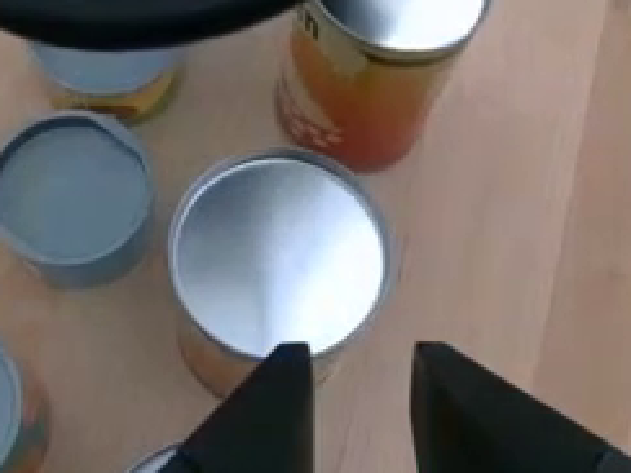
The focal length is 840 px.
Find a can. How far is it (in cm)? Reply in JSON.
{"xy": [278, 244], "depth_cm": 25.4}
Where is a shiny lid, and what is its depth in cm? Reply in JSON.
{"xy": [409, 3], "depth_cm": 28.6}
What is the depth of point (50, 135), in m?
0.332
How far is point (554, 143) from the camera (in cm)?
43.4
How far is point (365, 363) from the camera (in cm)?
38.8
